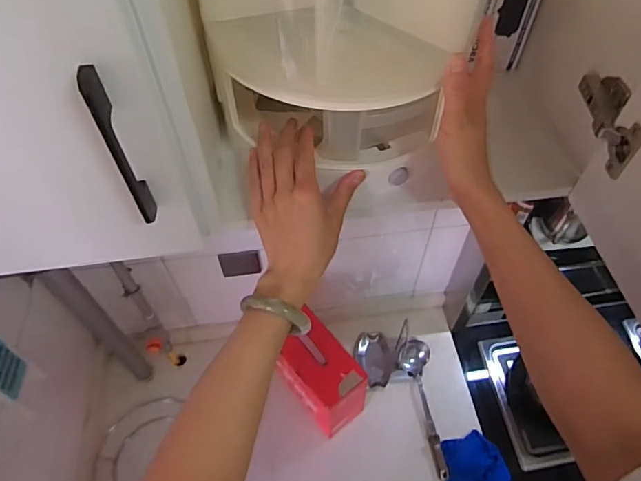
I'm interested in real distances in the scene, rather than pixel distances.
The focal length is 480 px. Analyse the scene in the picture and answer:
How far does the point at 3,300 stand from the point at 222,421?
77.3 cm

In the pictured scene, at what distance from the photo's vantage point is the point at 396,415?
4.045 ft

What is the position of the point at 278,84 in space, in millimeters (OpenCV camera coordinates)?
(-40, -154, 472)

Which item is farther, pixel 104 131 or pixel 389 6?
pixel 389 6

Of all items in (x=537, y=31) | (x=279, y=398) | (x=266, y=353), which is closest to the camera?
(x=266, y=353)

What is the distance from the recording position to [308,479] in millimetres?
1169

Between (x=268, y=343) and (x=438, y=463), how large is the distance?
0.949 m

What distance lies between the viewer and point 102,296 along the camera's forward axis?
1129mm

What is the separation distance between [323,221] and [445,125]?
5.76 inches

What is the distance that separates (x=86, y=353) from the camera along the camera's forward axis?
1.192 m

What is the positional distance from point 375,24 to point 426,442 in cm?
105.4

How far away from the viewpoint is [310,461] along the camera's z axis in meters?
1.188

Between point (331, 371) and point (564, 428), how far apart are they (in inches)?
27.11

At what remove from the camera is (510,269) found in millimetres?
413

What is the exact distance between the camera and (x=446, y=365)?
129.5 cm

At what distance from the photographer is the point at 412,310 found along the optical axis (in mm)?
1374

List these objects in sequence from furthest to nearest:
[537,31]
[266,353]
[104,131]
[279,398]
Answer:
[279,398] → [537,31] → [266,353] → [104,131]

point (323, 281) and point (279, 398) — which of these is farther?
point (323, 281)

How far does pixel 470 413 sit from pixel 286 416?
18.76 inches

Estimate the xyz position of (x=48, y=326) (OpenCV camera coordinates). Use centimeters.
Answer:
(-57.8, 18.3, 108.0)

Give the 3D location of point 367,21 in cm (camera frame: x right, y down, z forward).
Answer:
(4.7, -21.5, 46.2)

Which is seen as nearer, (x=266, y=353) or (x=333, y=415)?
(x=266, y=353)

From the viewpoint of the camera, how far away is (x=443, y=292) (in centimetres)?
136.4
